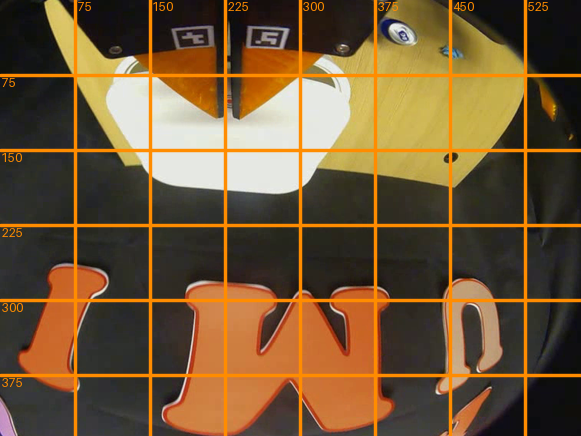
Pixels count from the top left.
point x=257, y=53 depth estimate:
7.6 centimetres.
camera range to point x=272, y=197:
49.1 centimetres.
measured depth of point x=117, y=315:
27.2 centimetres.
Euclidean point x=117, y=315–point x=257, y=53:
39.3 centimetres.
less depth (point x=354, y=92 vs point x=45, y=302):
Point x=45, y=302.
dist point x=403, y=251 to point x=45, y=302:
68.1 centimetres.
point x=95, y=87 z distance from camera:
32.5 centimetres.
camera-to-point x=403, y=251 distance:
45.3 centimetres.
